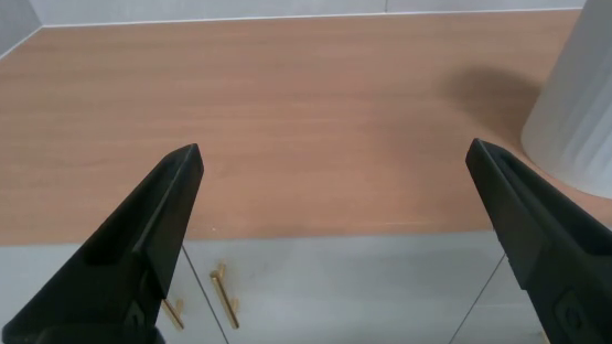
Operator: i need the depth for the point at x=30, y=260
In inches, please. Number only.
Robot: 15.7
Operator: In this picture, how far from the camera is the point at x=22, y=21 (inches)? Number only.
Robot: 30.2
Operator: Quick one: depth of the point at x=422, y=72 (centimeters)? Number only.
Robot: 62.1
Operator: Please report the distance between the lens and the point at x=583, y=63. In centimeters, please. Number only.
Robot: 35.0
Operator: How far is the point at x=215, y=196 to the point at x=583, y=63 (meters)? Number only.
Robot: 0.411
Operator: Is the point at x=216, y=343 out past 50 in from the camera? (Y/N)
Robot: N.
